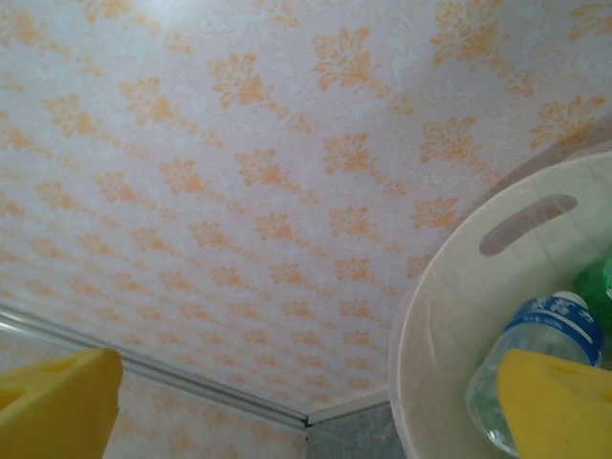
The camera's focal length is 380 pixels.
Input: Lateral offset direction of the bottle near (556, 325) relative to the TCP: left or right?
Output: right
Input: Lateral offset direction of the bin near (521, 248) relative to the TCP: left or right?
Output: right
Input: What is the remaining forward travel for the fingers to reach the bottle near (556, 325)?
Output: 5.5 in
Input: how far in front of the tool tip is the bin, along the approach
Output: 9.3 in
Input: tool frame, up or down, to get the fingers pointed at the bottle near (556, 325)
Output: down
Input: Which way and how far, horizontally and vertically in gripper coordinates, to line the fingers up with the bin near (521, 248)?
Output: right 7.8 in, then down 3.9 in
